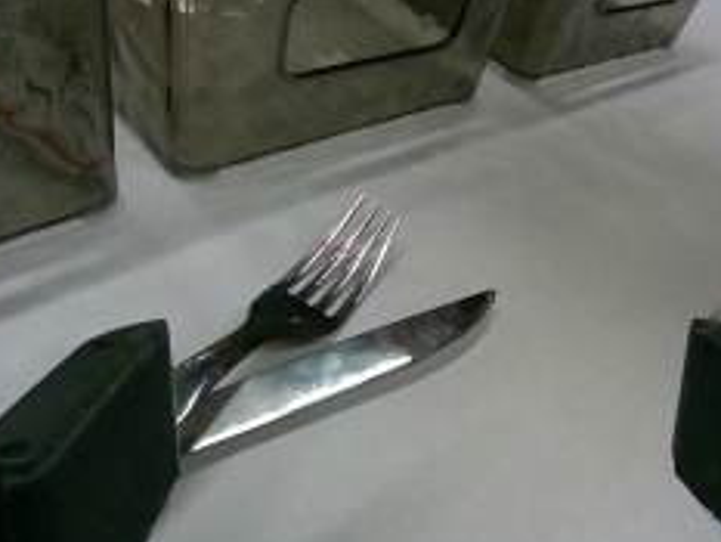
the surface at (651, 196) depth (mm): 280
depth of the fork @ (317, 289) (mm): 201
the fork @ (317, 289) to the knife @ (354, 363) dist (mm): 29
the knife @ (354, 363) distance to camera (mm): 183
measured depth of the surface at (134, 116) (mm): 235
